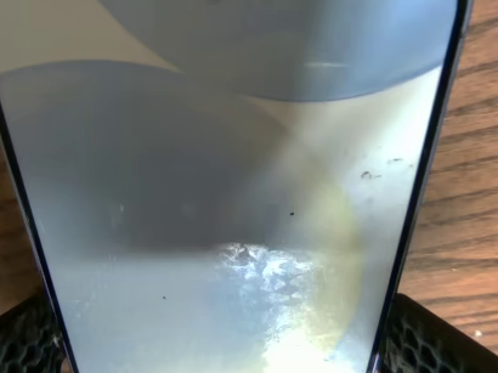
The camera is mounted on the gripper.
> Break down the path from the hand to the phone near (219,83) into its three gripper-frame parts. (Unit: mm)
left by 0 millimeters, then up by 57 millimeters, then back by 8 millimeters
